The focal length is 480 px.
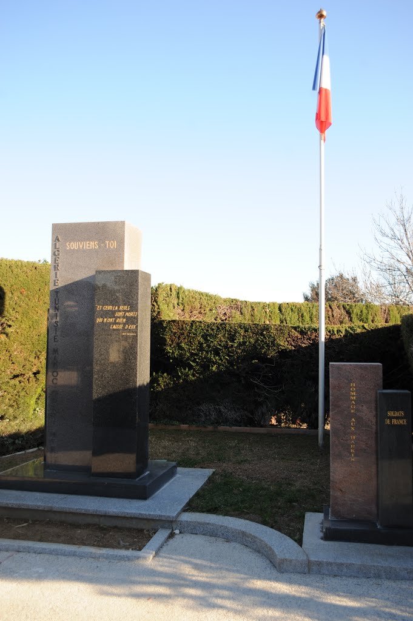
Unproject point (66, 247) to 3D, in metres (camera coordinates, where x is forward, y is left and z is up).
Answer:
(6.13, 1.79, 0.81)

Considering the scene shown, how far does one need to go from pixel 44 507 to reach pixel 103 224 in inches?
131

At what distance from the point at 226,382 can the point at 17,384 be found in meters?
4.41

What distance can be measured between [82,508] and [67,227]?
338 cm

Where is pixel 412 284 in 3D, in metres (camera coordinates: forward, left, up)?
(18.03, -7.77, 0.97)

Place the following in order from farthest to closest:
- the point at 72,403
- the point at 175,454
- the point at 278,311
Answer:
the point at 278,311 > the point at 175,454 > the point at 72,403

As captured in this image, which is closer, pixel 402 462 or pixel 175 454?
pixel 402 462

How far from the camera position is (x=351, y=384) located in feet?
14.5

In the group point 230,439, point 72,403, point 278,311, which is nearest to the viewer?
point 72,403

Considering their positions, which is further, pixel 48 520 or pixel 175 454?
pixel 175 454

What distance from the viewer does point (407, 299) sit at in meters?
19.3

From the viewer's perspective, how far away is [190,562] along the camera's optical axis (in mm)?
4027

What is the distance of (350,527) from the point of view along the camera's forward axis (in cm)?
420

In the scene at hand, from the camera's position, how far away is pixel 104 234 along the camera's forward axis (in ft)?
19.6

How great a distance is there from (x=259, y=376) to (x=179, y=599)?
7.33m

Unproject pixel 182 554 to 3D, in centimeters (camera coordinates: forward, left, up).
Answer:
(420, 21, -214)

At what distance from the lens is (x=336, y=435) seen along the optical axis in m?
4.42

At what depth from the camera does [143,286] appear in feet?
18.7

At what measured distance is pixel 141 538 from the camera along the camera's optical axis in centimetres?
454

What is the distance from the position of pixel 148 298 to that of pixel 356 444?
291 cm

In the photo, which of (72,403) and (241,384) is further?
(241,384)

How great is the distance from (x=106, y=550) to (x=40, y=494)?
159 cm

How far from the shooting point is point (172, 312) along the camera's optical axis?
12.2 m
